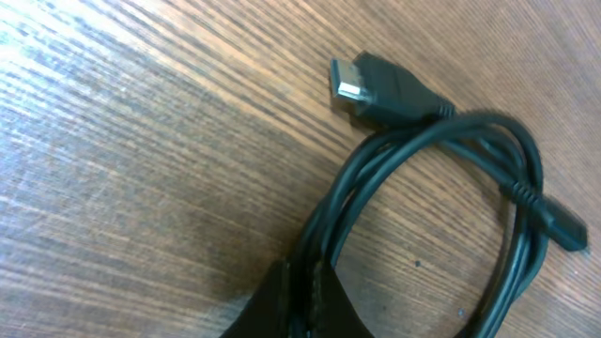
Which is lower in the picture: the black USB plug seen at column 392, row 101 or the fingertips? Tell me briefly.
The fingertips are lower in the picture.
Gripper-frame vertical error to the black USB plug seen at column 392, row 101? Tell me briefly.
It's 49 millimetres up.
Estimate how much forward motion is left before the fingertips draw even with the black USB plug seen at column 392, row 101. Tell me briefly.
Estimated 25 millimetres.
